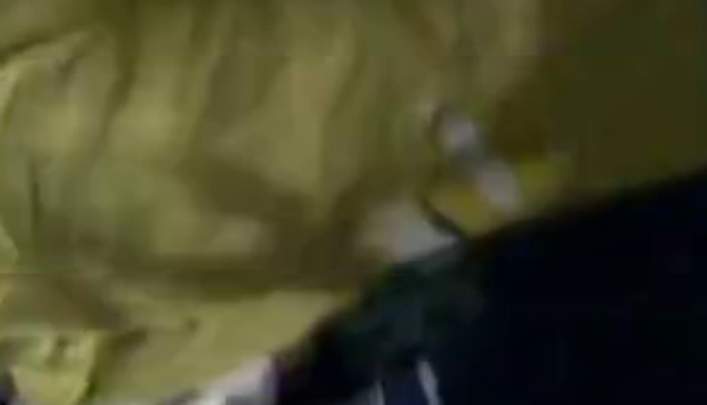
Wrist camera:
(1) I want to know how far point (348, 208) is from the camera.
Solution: 28.2 cm
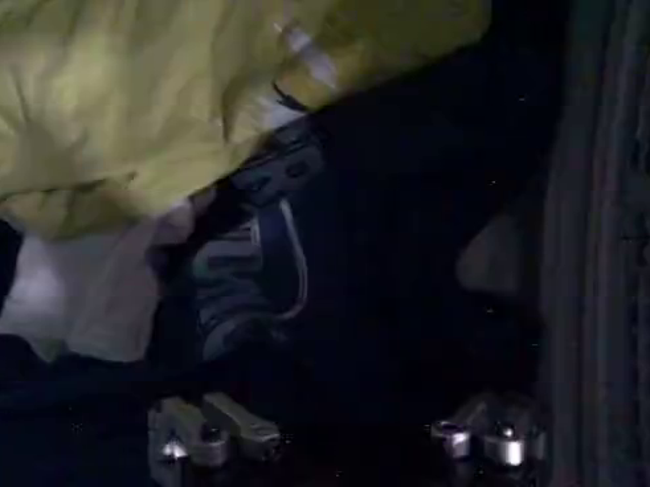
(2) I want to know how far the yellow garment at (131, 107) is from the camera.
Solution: 21.6 cm
